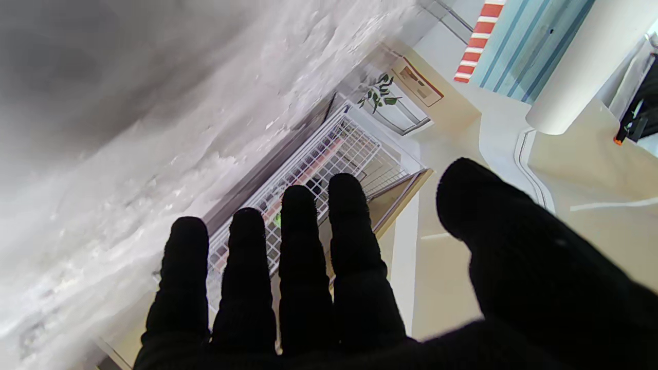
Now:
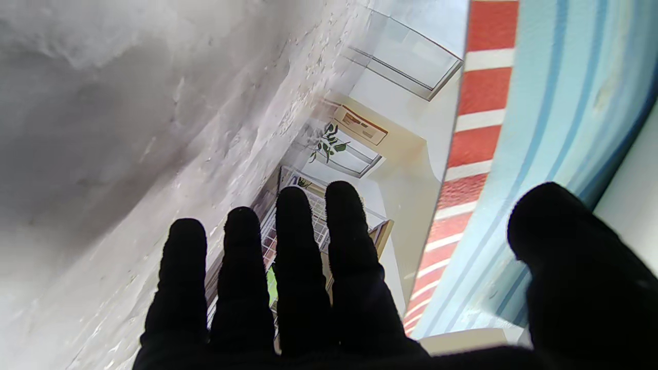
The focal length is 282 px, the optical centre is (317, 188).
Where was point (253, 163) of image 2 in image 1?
[319, 70]
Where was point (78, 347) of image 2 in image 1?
[162, 164]
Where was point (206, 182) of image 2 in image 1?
[283, 61]
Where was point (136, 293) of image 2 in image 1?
[207, 144]
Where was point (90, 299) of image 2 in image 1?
[183, 121]
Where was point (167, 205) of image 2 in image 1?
[253, 63]
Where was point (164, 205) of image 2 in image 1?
[252, 61]
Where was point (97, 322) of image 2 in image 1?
[179, 150]
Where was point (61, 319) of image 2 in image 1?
[163, 123]
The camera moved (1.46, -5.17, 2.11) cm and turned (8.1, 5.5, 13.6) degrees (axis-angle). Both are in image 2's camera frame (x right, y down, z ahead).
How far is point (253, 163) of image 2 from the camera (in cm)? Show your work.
Match in image 1: (319, 70)
Lens distortion: small
Corrected for the turn = (319, 70) rotated by (-8.1, -5.5, -13.6) degrees = (270, 119)
Parallax in y = 119 - 163 = -44 px
Pixels from centre = 119 - 188 = -69 px
Depth = (focal length · move down - pixels from centre · move ahead) / parallax = (282 · (-5.17) - (-69) · 2.11) / (-44) = (-1457.94 - (-145.59)) / (-44) = -1312.35 / (-44) = 29.8 cm
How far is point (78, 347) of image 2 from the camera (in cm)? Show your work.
Match in image 1: (162, 164)
Lens distortion: small
Corrected for the turn = (162, 164) rotated by (-8.1, -5.5, -13.6) degrees = (127, 246)
Parallax in y = 246 - 347 = -101 px
Pixels from centre = 246 - 188 = 58 px
Depth = (focal length · move down - pixels from centre · move ahead) / parallax = (282 · (-5.17) - 58 · 2.11) / (-101) = (-1457.94 - 122.38) / (-101) = -1580.32 / (-101) = 15.6 cm
